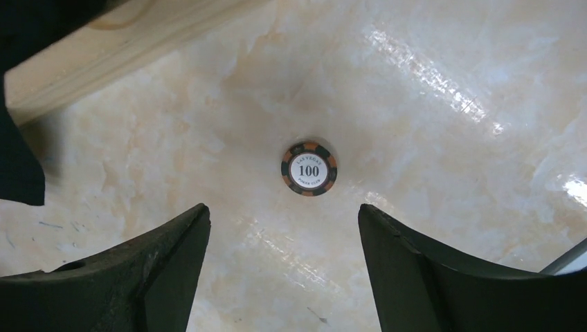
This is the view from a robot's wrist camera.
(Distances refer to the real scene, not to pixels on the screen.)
Q: How much is the distance from the spot at pixel <139, 307> to the spot at pixel <448, 76>?
A: about 7.7 inches
Q: Which is closer to the camera if you compare the spot at pixel <204, 310> and the spot at pixel <448, 76>?
A: the spot at pixel <448, 76>
Q: Find the distance between the spot at pixel <543, 306> and the camera.
A: about 1.8 inches
Q: What's the range from the camera to the spot at pixel <75, 173>?
A: about 9.8 inches
Q: The spot at pixel <543, 306> is how far from the spot at pixel <275, 126>?
A: about 7.1 inches
